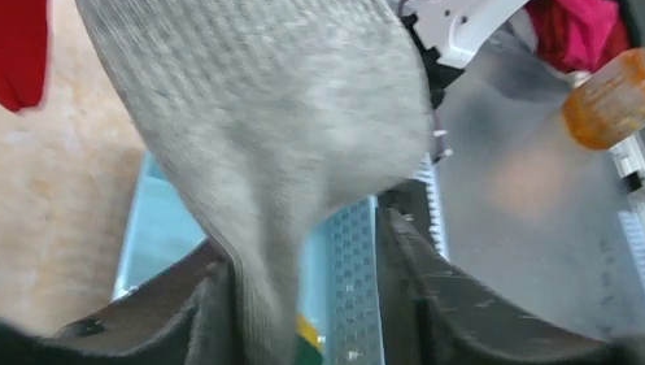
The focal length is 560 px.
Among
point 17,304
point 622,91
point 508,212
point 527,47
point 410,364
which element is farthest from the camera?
point 527,47

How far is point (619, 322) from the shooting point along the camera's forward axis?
720 mm

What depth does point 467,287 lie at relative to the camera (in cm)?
9.4

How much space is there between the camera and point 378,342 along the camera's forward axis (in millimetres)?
458

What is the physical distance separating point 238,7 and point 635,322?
0.776m

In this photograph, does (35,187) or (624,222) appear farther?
(624,222)

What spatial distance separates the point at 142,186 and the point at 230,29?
41.4 cm

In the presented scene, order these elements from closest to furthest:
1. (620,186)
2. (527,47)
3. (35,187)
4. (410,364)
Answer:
(410,364)
(35,187)
(620,186)
(527,47)

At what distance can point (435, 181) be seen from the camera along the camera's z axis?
2.280ft

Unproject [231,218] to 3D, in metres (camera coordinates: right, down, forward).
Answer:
(-0.019, 0.008, 0.119)

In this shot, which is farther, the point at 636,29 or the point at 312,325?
the point at 636,29

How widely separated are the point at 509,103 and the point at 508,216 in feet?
0.705

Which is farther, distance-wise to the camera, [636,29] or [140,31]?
[636,29]

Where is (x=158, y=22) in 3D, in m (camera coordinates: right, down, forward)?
(-0.034, -0.034, 0.116)

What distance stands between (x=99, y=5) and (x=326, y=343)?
443 millimetres

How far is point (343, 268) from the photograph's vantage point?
1.738ft

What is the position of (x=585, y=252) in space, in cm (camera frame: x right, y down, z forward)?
(35.3, 9.3, 76.1)

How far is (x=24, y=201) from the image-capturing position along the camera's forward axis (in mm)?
457

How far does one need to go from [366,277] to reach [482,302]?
1.364ft

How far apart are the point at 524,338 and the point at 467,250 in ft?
2.010

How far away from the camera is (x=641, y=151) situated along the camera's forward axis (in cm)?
95.3

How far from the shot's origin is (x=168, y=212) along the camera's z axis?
20.06 inches

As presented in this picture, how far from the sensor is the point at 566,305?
2.265 feet
